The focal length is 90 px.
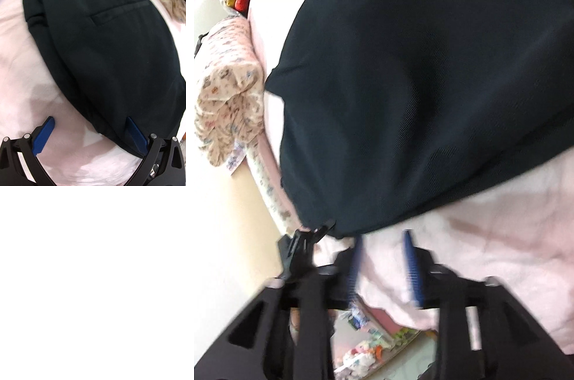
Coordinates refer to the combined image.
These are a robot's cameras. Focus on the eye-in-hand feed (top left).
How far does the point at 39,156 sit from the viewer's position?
0.315ft

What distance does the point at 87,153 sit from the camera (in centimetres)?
12.0

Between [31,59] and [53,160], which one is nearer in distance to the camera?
[31,59]

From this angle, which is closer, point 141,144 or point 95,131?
point 141,144

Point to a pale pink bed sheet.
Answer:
(5, 71)

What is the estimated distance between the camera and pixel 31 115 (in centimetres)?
8.5

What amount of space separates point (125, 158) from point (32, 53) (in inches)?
10.69

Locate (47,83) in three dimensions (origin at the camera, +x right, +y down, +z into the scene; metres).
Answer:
(-0.049, -0.010, 0.086)

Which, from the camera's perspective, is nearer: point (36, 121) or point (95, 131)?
point (36, 121)

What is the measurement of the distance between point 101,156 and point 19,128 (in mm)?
146

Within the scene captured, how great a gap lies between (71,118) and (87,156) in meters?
0.08

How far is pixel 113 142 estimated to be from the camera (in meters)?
0.13

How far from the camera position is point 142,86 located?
10.9 cm

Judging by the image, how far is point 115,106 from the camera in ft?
0.32

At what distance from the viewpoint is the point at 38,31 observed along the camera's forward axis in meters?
0.07

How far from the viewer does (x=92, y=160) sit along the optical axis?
5.04 inches

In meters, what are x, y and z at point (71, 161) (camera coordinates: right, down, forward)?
(-0.036, 0.120, 0.116)

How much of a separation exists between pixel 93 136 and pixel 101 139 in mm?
16

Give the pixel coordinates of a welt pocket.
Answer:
[105,17]
